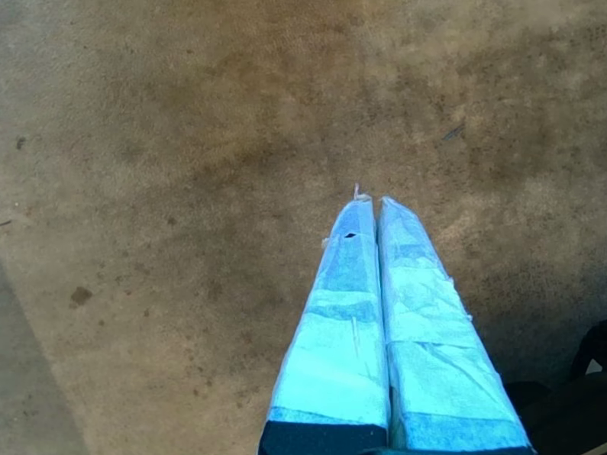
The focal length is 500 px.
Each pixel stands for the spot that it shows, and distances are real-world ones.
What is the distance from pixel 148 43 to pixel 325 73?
17.8 centimetres

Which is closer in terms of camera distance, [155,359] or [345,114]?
[345,114]

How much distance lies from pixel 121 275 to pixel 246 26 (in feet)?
0.973

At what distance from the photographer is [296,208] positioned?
531mm

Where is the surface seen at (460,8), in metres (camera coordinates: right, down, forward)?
(0.153, -0.214, 0.480)

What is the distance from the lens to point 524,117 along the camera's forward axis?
0.499m

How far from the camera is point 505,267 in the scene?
1.752 ft

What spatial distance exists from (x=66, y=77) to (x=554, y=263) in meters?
0.551

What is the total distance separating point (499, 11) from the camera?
47.9 centimetres

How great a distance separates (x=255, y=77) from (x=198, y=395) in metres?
0.366

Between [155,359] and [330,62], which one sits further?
[155,359]

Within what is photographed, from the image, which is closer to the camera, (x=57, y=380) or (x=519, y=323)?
(x=519, y=323)

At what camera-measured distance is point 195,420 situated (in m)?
0.593

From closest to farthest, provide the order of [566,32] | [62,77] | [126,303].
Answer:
1. [566,32]
2. [62,77]
3. [126,303]

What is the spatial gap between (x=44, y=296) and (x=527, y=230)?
0.540 meters

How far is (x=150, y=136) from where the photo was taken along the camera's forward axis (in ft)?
1.713

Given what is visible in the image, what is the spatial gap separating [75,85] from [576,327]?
1.969 feet

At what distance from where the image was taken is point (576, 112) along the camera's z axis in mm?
495

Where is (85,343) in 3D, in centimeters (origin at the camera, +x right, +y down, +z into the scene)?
(-25.0, 13.5, 57.8)

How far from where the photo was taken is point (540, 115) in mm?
498

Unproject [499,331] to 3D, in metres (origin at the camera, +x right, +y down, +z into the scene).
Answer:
(0.224, 0.119, 0.551)

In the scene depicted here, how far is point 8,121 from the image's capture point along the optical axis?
0.528 metres

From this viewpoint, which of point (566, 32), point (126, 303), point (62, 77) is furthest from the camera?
point (126, 303)
